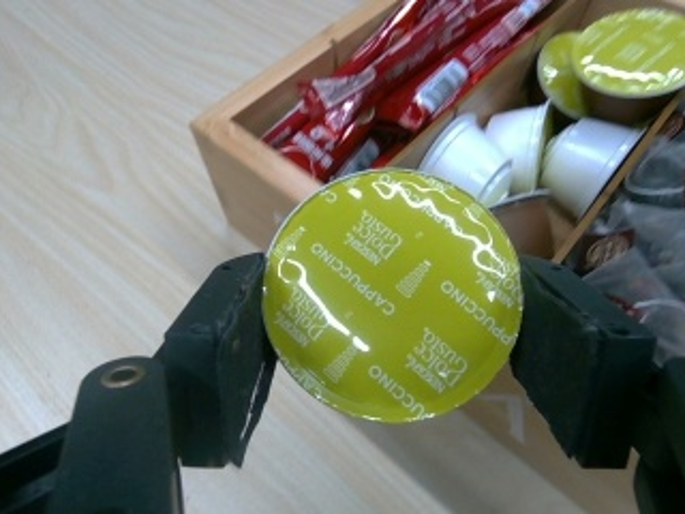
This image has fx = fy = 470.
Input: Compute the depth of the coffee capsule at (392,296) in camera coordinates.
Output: 86 millimeters
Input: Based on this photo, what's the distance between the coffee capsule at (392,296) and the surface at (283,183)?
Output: 105 millimeters
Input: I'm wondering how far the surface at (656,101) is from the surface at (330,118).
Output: 143 millimeters
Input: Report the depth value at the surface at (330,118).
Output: 192 millimeters
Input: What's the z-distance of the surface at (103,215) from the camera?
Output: 269 millimeters
